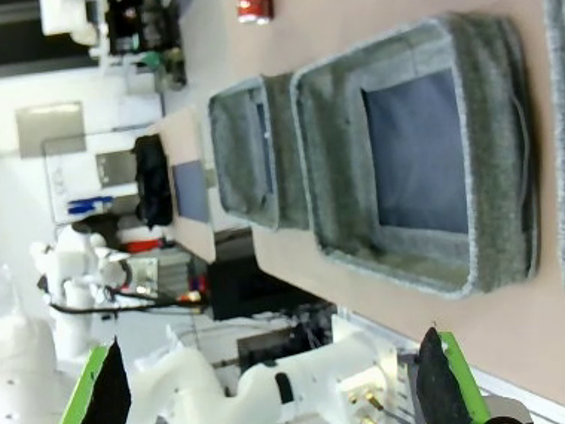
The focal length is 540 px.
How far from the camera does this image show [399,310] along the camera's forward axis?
0.641 meters

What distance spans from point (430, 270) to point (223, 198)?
520mm

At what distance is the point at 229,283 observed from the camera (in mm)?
1972

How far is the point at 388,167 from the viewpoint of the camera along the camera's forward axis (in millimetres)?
609

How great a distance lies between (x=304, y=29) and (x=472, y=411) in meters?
0.715

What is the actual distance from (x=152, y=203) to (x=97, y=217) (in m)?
3.120

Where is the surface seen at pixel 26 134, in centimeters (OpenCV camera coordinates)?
(-261.0, -79.7, 513.7)

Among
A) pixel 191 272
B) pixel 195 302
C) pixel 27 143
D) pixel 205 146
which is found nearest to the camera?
pixel 205 146

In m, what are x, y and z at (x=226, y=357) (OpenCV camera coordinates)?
(-0.316, 0.851, 3.110)

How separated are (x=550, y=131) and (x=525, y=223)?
76 mm

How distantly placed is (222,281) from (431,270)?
4.881ft

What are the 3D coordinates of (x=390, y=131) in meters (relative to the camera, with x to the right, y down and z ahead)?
(0.120, -0.088, 0.594)

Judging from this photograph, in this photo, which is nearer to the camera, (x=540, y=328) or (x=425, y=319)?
(x=540, y=328)

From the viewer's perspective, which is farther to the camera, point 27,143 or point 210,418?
point 27,143

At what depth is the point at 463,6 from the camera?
17.92 inches

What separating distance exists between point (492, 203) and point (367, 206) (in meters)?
0.262

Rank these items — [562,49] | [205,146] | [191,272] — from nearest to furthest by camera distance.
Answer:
[562,49]
[205,146]
[191,272]

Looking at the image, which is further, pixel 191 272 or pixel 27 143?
pixel 27 143

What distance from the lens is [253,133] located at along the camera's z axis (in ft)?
3.201

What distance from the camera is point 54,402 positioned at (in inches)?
27.28

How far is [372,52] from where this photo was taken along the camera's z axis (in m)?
0.535

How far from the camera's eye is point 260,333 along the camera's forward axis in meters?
3.073

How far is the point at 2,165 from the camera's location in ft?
16.607
